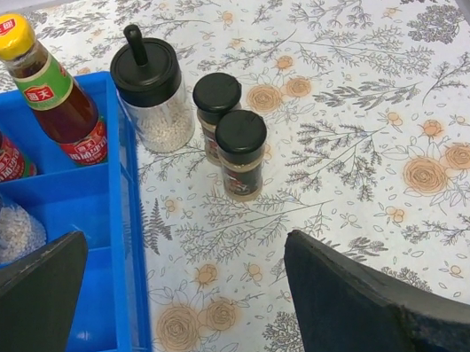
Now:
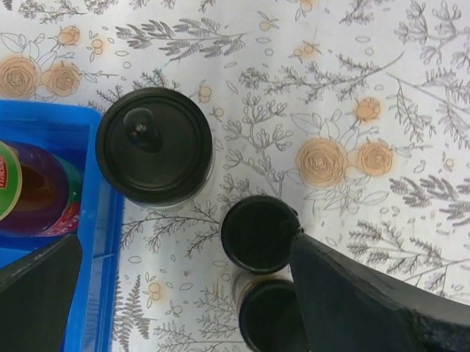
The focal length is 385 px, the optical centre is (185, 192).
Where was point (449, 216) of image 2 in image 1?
[360, 106]
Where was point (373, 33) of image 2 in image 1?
[274, 23]
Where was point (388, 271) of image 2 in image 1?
[332, 149]
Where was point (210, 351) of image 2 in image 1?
[220, 235]
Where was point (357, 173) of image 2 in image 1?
[290, 97]
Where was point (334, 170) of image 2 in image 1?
[274, 100]
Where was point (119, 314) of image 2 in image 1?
[146, 228]
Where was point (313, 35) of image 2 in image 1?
[237, 34]
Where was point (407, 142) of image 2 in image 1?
[316, 72]
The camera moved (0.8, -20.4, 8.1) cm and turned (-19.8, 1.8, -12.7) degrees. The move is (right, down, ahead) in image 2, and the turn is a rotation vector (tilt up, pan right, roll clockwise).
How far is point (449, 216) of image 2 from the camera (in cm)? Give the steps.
Same point in image 1: (360, 106)
Lens distortion: small
Without the rotation = (360, 106) rotated by (19.8, -1.8, 12.7) degrees = (399, 0)
Parallax in y = 0 − 216 = -216 px
Pixels from centre = 0 − 192 = -192 px
Depth = (focal length × move down − pixels from centre × move ahead) / parallax = (385 × (-20.4) − (-192) × 8.1) / (-216) = (-7854 − (-1555.2)) / (-216) = -6298.8 / (-216) = 29.2 cm
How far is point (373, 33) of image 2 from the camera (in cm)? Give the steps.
Same point in image 1: (274, 23)
Lens distortion: small
Without the rotation = (274, 23) rotated by (19.8, -1.8, 12.7) degrees = (342, -137)
Parallax in y = -137 − 33 = -170 px
Pixels from centre = -137 − 192 = -329 px
Depth = (focal length × move down − pixels from centre × move ahead) / parallax = (385 × (-20.4) − (-329) × 8.1) / (-170) = (-7854 − (-2664.9)) / (-170) = -5189.1 / (-170) = 30.5 cm
